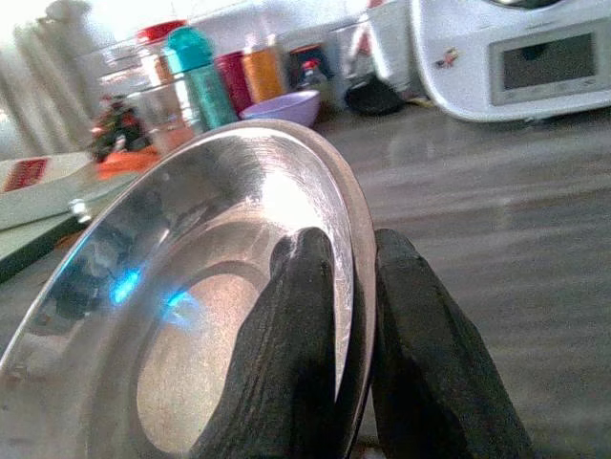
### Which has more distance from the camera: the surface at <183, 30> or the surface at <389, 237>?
the surface at <183, 30>

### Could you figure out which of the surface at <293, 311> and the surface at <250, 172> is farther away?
the surface at <250, 172>

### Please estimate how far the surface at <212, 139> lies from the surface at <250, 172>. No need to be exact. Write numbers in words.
twenty-one millimetres

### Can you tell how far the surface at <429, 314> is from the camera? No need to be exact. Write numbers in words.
sixty-five millimetres

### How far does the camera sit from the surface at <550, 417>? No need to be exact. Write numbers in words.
one hundred fifty-seven millimetres

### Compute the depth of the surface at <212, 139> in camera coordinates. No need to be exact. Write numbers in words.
one hundred fifty-eight millimetres

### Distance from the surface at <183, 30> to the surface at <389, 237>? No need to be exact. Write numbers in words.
six hundred millimetres

